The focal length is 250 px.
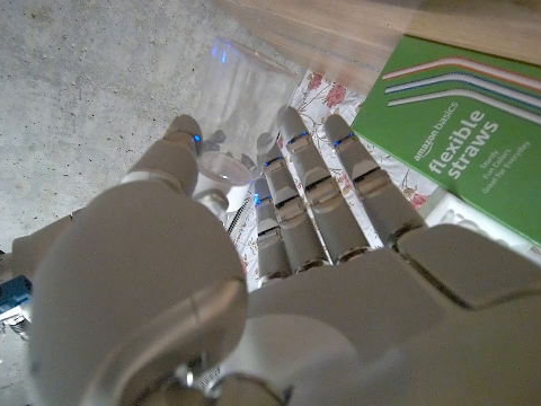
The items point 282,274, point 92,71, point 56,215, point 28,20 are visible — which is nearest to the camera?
point 282,274

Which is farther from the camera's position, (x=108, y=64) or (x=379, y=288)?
(x=108, y=64)

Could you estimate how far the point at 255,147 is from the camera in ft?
0.450

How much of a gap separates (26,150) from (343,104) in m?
0.772

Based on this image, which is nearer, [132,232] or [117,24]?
[132,232]

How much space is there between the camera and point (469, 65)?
0.164 meters

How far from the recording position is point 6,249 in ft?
2.204

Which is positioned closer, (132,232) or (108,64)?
(132,232)

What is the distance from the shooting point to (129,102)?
0.637m

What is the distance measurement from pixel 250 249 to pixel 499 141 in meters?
0.832

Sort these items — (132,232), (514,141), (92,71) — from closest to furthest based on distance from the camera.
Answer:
(132,232) → (514,141) → (92,71)

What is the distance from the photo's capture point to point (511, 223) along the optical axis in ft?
0.471

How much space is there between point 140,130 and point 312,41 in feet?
1.691

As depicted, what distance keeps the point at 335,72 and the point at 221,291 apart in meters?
0.569

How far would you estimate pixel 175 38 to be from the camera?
616 millimetres

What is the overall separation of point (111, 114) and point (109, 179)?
0.581 feet

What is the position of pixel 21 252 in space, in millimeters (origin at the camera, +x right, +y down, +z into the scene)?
(-169, 31, 169)

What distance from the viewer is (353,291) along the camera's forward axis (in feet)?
0.196

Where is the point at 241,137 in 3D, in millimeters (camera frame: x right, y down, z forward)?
(-15, -32, 133)

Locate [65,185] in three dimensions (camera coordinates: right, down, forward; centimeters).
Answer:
(-54.3, -4.2, 66.4)

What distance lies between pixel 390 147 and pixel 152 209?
0.625 feet

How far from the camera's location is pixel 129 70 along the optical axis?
1.972 ft

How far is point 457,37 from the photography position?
163 millimetres
